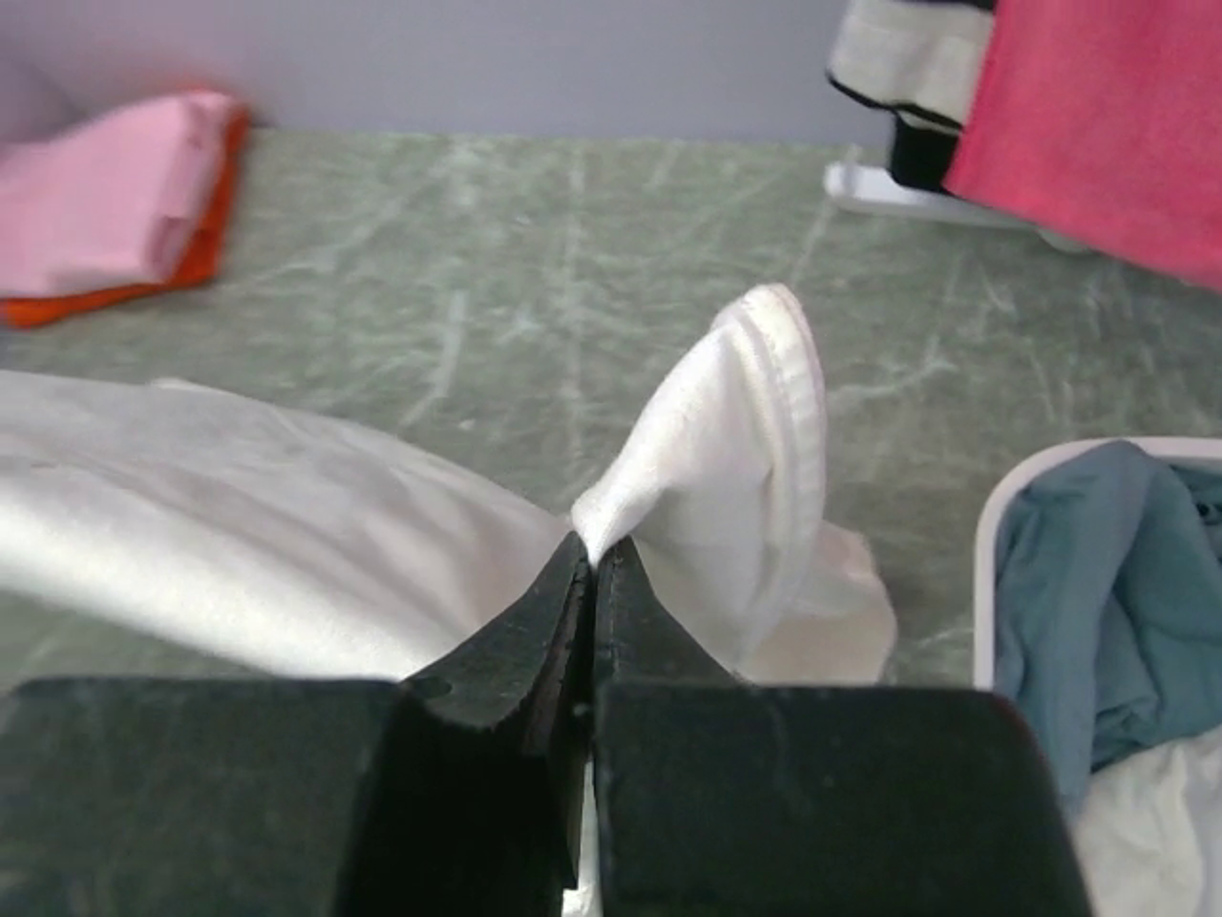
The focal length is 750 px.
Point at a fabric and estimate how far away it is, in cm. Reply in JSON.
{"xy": [1110, 572], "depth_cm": 38.7}
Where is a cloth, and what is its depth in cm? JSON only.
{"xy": [104, 201], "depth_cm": 67.4}
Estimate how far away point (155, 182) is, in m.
0.665
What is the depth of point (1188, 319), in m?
0.524
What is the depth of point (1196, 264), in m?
0.367
